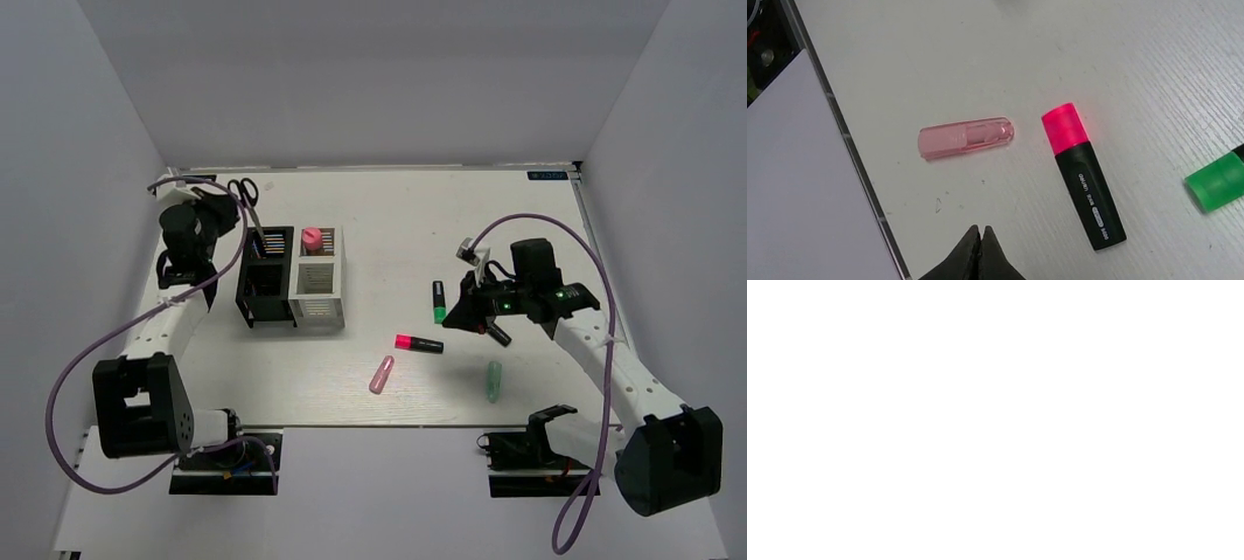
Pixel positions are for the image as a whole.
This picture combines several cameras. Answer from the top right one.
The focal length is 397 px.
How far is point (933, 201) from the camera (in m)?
0.342
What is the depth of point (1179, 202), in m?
0.260
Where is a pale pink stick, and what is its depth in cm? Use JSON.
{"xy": [965, 138], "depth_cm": 32.1}
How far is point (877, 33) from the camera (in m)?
0.387
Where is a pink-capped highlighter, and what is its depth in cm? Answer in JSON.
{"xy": [1083, 175], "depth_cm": 27.4}
